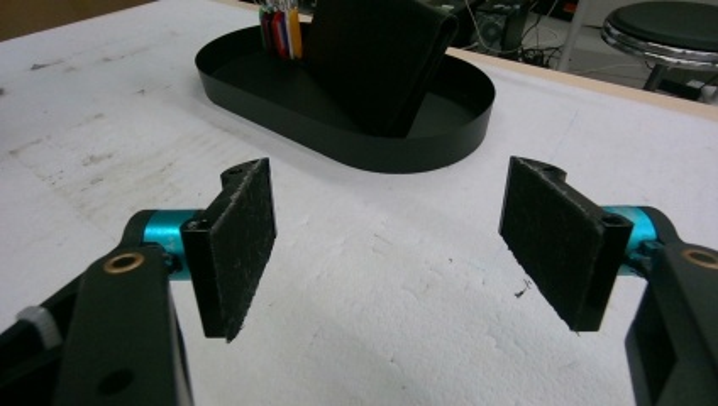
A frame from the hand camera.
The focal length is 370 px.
1. So how far is the tray seen at [424, 144] from the point at [512, 276], in centimetres? Round it. Return JSON.
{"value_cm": 10}
2. So how far is the point at [486, 273] from the point at [363, 232], in centimetres? Round it. Return JSON.
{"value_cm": 7}
3. So how far is the point at [564, 337] from the point at [600, 229], in centimetres? Round it. Return JSON.
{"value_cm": 12}
4. So how far is the point at [695, 24] from the point at [236, 127], in centimetres? Round it. Return JSON.
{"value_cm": 100}
5. Which lies at a shorter distance from the camera: the tray seen at [424, 144] or the point at [564, 337]? Return JSON.
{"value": "point at [564, 337]"}
